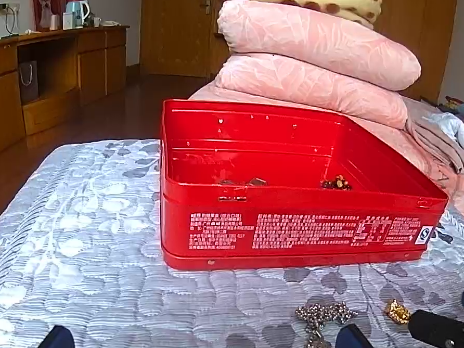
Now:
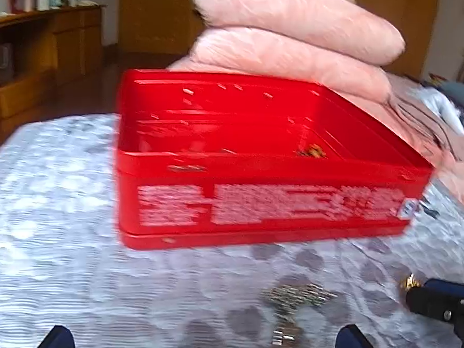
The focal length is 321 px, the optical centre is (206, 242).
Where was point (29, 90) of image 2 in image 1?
[54, 108]
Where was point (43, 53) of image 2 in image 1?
[68, 72]
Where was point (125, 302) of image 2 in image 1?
[172, 317]
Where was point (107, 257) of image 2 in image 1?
[154, 276]
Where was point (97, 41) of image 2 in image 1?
[121, 62]
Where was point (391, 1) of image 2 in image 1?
[407, 24]
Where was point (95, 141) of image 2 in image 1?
[133, 166]
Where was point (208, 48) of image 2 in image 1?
[233, 74]
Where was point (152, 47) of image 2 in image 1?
[174, 69]
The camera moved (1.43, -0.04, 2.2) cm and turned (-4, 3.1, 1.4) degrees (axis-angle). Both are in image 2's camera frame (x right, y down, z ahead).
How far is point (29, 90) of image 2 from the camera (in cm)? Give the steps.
Same point in image 1: (54, 108)
Lens distortion: too large to triangulate
Depth ≈ 154.7 cm
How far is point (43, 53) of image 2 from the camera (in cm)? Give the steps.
Same point in image 1: (68, 72)
Lens distortion: too large to triangulate
Depth ≈ 169.9 cm
